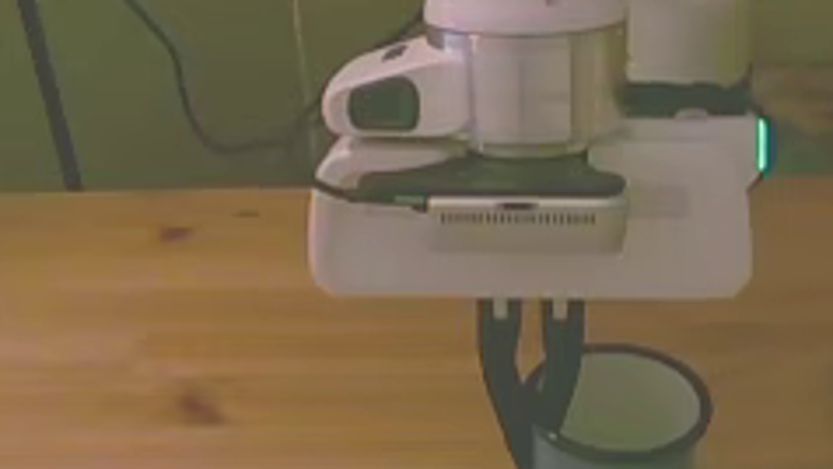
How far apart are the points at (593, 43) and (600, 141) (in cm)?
4.8
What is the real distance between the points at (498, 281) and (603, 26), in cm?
12.4
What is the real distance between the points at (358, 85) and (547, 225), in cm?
10.3
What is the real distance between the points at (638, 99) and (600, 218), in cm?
5.4
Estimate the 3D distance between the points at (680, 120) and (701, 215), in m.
0.042
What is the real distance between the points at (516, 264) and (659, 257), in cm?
6.4
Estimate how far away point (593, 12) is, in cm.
55.6
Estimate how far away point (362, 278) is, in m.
0.624
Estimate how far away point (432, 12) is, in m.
0.573
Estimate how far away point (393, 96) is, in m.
0.575
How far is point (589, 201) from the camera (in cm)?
60.3
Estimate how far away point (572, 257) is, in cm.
61.0
